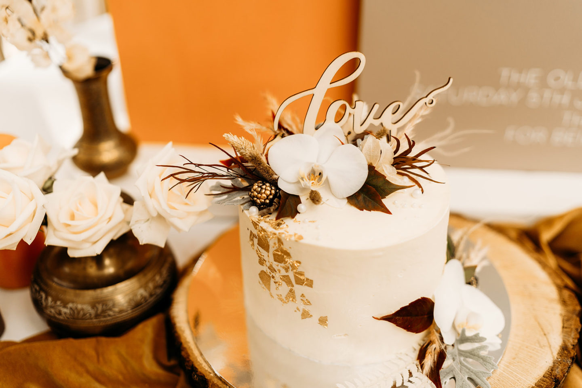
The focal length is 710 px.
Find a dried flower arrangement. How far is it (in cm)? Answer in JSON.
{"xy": [309, 167], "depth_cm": 53.8}
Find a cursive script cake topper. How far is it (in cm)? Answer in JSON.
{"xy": [358, 105], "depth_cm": 55.4}
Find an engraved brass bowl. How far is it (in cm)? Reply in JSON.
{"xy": [102, 287], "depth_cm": 61.6}
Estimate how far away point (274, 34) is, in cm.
73.5
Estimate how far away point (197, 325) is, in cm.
63.0
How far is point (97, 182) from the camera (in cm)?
60.1
